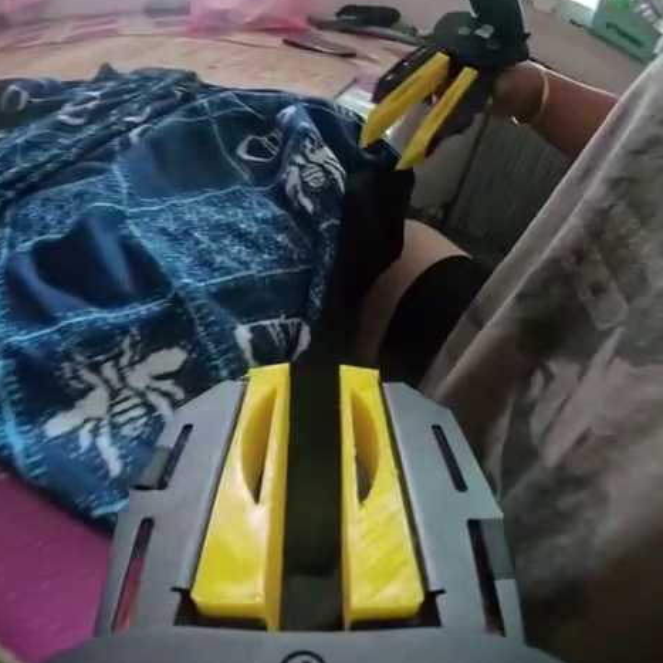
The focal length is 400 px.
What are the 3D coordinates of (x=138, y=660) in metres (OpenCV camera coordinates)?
(-0.027, 0.045, 0.039)

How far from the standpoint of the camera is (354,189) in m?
0.408

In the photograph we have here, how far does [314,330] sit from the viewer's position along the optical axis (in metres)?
0.298

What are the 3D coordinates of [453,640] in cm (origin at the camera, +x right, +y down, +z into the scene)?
(1.8, 4.3, 4.4)

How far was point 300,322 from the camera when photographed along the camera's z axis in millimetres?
299

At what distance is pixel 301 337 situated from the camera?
0.293 m

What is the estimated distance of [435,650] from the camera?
43 mm

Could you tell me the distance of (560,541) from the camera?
0.445ft

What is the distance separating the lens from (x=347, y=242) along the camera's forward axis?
1.254 feet

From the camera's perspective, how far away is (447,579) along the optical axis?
0.196ft

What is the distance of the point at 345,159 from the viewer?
1.409 feet
